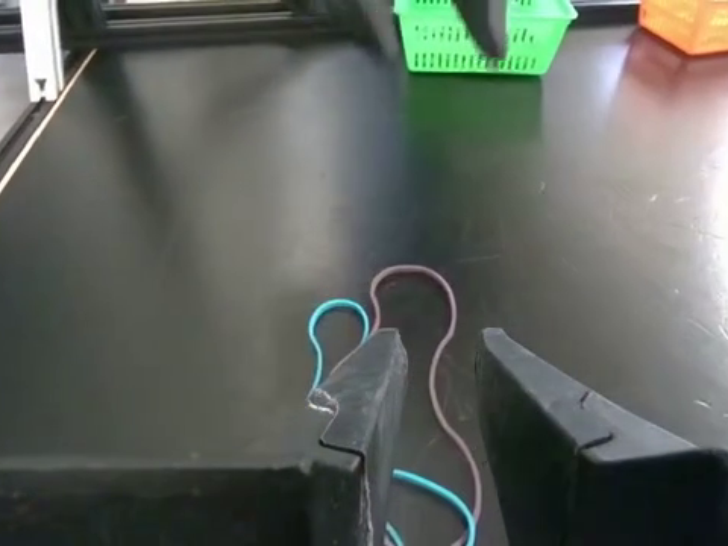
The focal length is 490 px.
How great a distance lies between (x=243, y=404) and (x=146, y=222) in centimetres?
14.8

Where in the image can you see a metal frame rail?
[47, 61]

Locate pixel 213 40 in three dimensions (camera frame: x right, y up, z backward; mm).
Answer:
(-152, 236, -513)

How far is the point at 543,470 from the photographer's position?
69mm

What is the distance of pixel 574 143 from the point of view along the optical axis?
0.36 metres

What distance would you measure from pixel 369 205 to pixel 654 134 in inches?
9.21

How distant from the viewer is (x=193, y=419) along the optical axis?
0.701 ft

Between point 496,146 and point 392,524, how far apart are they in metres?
0.27

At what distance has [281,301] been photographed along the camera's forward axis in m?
0.26

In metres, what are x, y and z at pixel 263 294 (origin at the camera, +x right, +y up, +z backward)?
(-0.052, -0.011, -0.263)

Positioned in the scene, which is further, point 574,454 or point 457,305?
point 457,305

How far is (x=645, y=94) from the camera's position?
411 mm

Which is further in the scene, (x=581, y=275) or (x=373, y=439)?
(x=581, y=275)

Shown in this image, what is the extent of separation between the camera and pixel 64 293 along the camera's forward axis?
269 millimetres

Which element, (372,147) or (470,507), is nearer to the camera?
(470,507)

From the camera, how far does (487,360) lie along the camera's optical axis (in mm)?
92

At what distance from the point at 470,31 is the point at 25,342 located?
0.833 feet

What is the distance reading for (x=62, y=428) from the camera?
0.21 m
